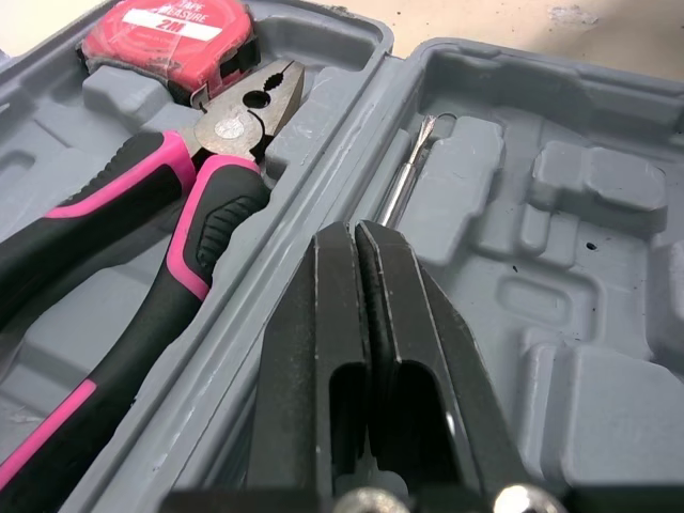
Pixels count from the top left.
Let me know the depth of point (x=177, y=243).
approx. 4.0 inches
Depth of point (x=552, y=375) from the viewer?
approx. 3.5 inches
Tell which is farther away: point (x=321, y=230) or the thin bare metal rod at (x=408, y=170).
the thin bare metal rod at (x=408, y=170)
